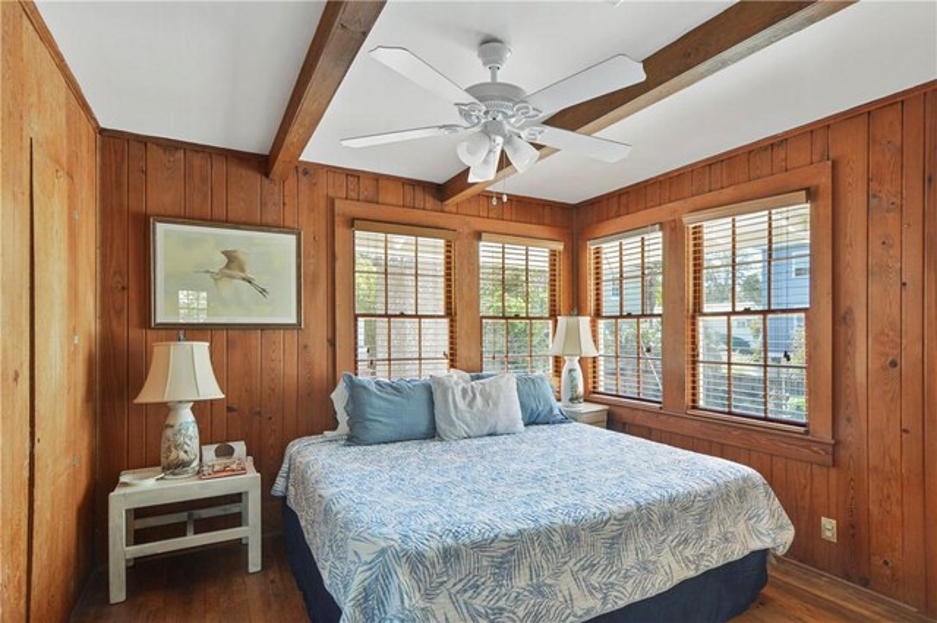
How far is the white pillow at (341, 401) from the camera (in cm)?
310.4
